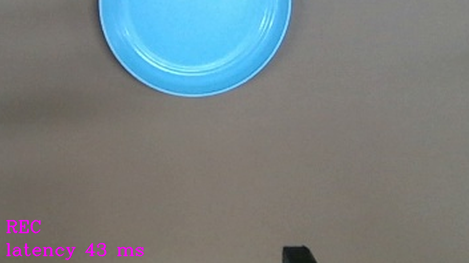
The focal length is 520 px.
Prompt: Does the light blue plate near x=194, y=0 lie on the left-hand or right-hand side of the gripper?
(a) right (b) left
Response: (a) right

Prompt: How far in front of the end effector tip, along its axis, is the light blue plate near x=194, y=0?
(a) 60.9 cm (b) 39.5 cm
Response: (b) 39.5 cm

